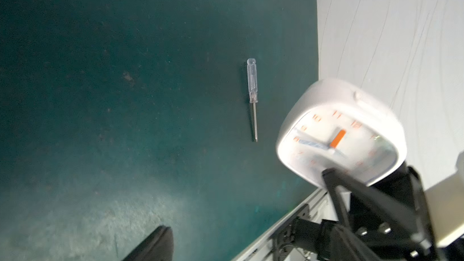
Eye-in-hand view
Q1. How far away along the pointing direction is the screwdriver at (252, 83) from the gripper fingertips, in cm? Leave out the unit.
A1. 28.9

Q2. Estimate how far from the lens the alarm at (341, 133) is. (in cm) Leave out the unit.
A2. 14.4

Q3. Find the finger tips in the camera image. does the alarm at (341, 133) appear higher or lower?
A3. higher

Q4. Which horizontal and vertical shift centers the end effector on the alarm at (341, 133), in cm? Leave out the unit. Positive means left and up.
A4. -6.8, +2.1

